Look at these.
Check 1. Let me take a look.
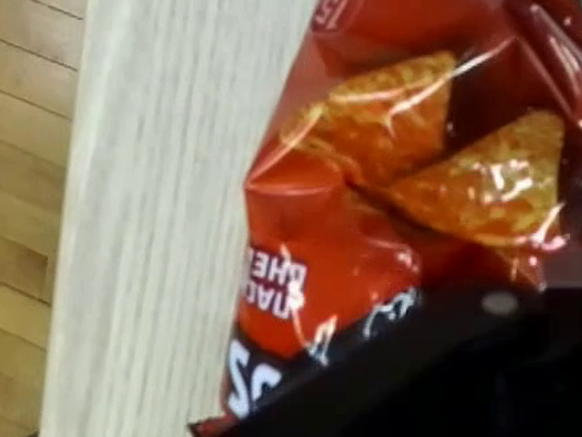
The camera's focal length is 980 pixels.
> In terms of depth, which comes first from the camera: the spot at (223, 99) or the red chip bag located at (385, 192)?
the red chip bag located at (385, 192)
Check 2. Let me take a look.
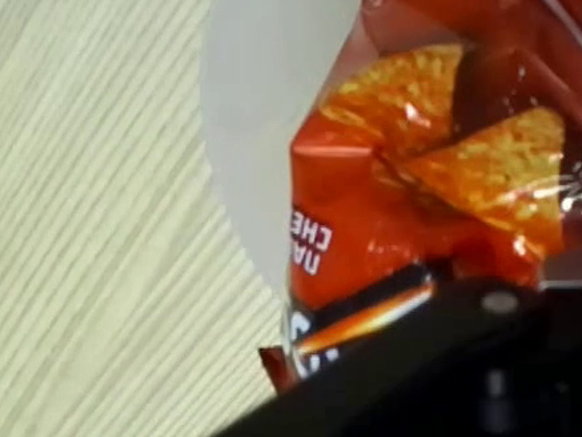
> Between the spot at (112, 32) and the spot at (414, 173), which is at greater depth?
the spot at (112, 32)
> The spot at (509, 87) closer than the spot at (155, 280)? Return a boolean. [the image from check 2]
true
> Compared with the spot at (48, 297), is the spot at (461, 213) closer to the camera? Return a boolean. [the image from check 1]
true
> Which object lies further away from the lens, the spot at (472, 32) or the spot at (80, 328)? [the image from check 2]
the spot at (80, 328)
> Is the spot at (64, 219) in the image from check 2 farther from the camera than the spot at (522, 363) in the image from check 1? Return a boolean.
true
